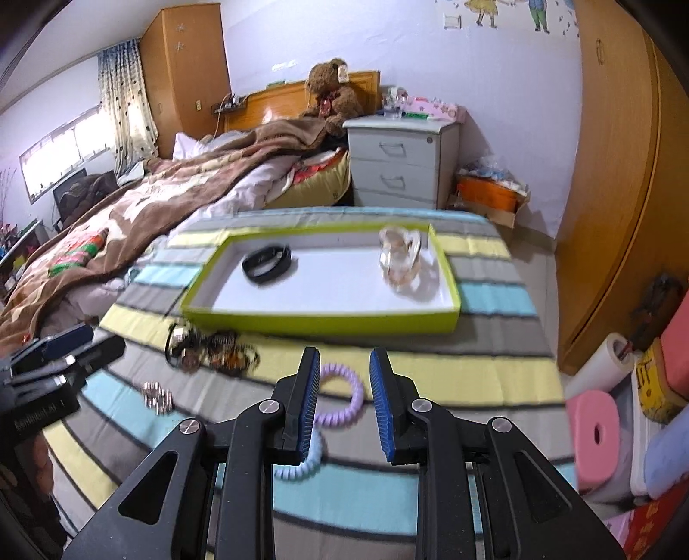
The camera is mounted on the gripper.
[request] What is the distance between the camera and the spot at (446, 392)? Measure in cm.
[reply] 18.8 cm.
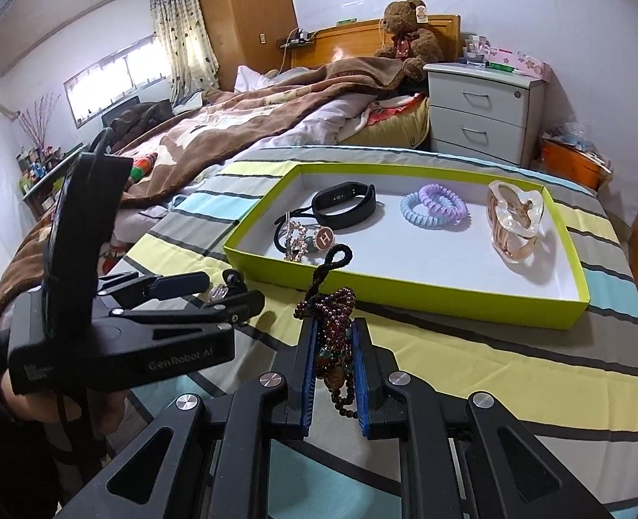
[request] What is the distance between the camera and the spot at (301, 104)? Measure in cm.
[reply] 89.3 cm.
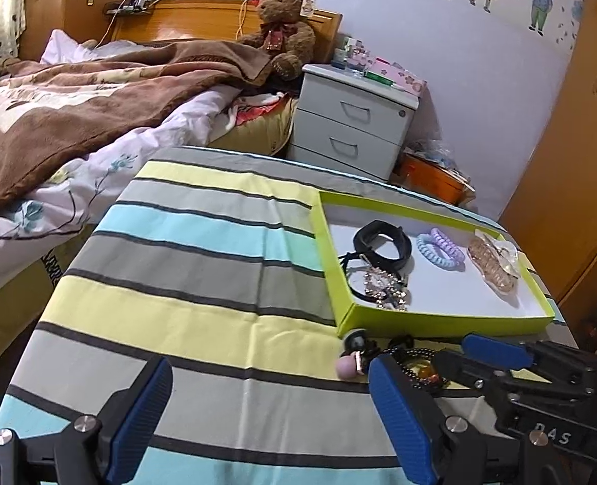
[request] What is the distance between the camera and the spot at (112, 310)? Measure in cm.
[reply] 18.2 cm.
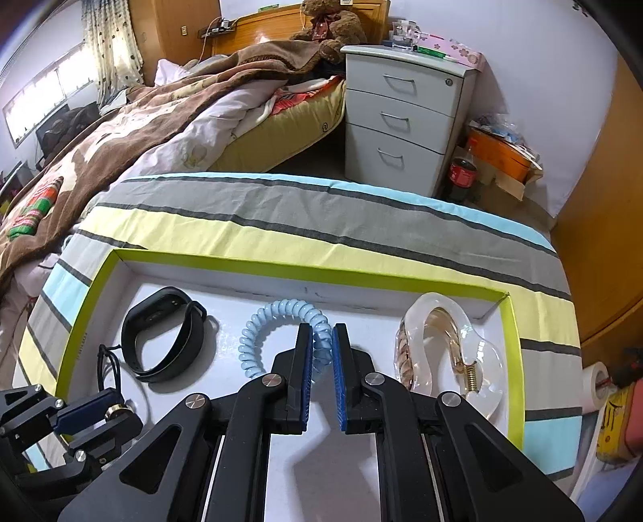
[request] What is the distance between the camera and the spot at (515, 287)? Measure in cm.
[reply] 14.8 cm.
